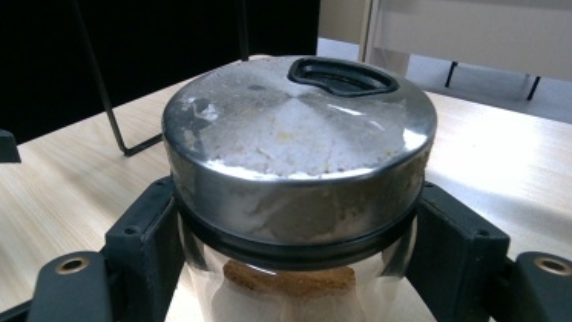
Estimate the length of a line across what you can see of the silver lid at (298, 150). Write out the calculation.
Real size ≈ 4.0 cm
Endpoints: (167, 150), (428, 150)
Size in the image = 428 − 167 = 261 px
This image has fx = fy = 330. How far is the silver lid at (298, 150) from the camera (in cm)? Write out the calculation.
Depth = focal length × real size ÷ size in the image = 330 × 4.0 ÷ 261 = 5.1 cm
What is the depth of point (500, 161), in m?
0.326
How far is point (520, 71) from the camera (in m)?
1.291
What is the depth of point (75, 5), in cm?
27.8
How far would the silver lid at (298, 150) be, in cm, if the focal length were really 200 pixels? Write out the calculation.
Depth = focal length × real size ÷ size in the image = 200 × 4.0 ÷ 261 = 3.1 cm
